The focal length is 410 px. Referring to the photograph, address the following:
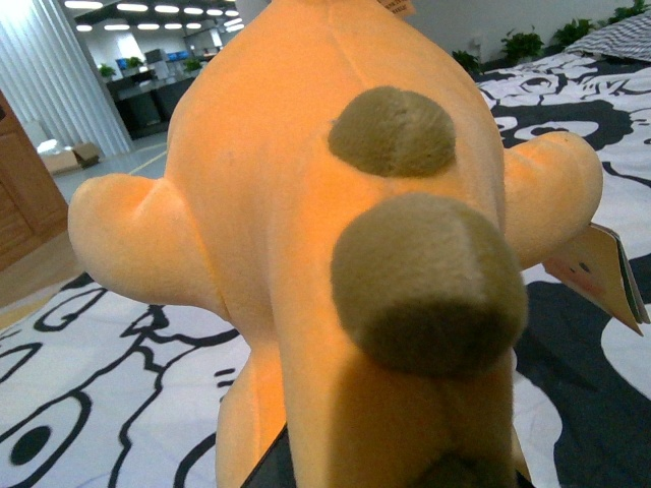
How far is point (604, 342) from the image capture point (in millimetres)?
289

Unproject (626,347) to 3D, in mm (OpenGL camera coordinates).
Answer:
(210, -69, -280)

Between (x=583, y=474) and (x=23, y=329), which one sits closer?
(x=583, y=474)

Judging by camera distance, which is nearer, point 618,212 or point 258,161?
point 258,161

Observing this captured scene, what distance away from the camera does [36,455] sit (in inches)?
13.04

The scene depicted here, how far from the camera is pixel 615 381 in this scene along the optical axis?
260 mm

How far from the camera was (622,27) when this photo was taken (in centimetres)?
122.1

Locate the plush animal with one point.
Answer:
(305, 203)

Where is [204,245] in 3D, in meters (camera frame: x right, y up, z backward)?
(-0.031, 0.001, -0.104)

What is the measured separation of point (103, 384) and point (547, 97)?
1017 mm

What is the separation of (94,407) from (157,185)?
34.2 cm

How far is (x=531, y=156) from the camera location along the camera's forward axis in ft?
0.40

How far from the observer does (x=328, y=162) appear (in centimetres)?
6.5

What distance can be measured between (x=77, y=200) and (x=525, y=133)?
790 mm

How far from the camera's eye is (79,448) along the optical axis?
326mm

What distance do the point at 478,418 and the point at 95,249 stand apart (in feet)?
0.34

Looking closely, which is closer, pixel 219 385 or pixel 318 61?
pixel 318 61

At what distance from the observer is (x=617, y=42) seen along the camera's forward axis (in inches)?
44.86
